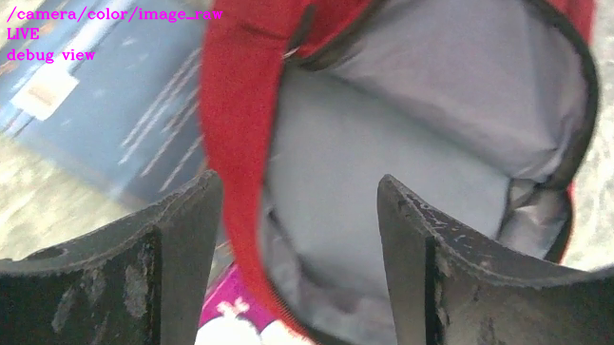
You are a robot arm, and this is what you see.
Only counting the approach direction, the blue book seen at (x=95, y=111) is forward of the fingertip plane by 0.107 m.
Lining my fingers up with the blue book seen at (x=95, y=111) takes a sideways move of 0.147 m left.
